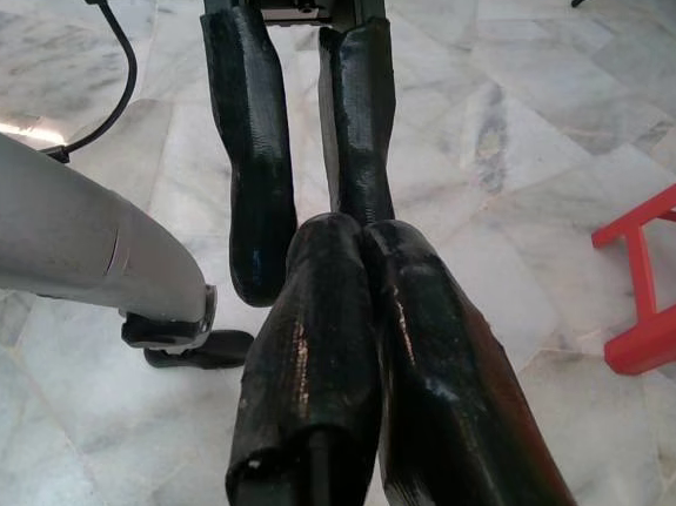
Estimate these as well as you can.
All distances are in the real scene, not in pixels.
**Question:** The spot at pixel column 527, row 228 and the spot at pixel column 593, row 220: distance?
**Answer:** The distance is about 0.170 meters.

**Question:** The spot at pixel column 593, row 220 further away than the spot at pixel column 339, row 231? (Y/N)
**Answer:** Y.

**Question:** Distance to the spot at pixel column 527, row 228 exceeds distance to the spot at pixel column 259, row 45 by how much?
**Answer:** 0.936 meters behind.

**Question:** Please tell me the depth of the spot at pixel column 233, row 195 as seen from the camera.
**Answer:** That's 0.115 meters.

**Question:** I'd like the distance from the camera to the spot at pixel column 53, row 187.
**Answer:** Close to 0.309 meters.

**Question:** camera to the spot at pixel column 5, row 211 distance pls
**Answer:** I'd estimate 0.281 meters.

**Question:** Estimate the true distance between the spot at pixel column 5, row 211 and the spot at pixel column 53, row 187.
**Answer:** Approximately 0.036 meters.

